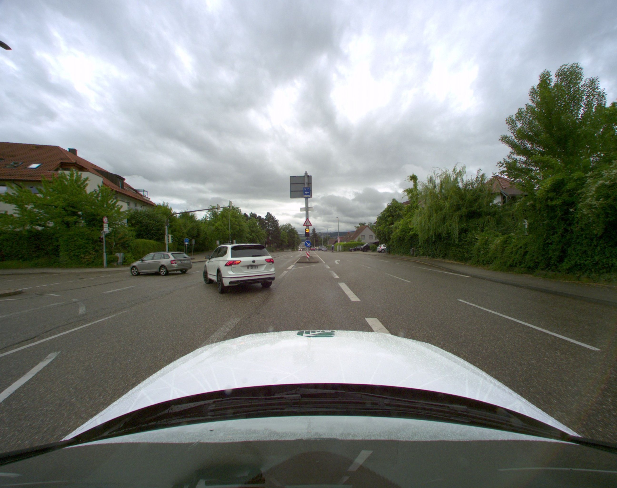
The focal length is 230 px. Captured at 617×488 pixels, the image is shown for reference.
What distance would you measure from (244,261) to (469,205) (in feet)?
49.3

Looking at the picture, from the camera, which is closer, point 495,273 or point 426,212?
point 495,273

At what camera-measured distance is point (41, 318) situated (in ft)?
18.2

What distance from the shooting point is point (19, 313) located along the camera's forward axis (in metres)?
6.06

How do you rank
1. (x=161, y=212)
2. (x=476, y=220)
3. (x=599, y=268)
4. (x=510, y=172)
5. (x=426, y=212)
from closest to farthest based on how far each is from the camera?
(x=599, y=268), (x=510, y=172), (x=476, y=220), (x=426, y=212), (x=161, y=212)

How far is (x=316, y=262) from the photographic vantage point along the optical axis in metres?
20.3

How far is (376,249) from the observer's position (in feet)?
150

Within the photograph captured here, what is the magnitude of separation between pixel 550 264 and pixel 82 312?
15489 millimetres

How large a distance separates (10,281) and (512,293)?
2441 centimetres

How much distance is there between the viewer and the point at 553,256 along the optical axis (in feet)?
29.5

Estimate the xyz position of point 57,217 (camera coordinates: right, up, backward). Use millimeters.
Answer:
(-21655, 2095, -19593)

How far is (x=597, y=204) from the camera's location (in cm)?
647

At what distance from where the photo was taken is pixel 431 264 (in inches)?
681

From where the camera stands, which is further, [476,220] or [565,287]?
[476,220]

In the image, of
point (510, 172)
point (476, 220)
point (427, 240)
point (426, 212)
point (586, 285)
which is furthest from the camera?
point (427, 240)

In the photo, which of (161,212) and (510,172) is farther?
(161,212)

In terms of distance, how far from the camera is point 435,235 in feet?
68.4

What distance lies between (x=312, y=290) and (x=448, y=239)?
15.4 m

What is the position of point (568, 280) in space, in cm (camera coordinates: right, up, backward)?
(925, -134, -836)

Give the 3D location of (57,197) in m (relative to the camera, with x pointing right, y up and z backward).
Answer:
(-21.21, 3.73, -19.18)

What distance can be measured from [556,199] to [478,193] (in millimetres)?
8623

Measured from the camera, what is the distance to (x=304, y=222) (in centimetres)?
2072

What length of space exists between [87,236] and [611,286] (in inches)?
1239
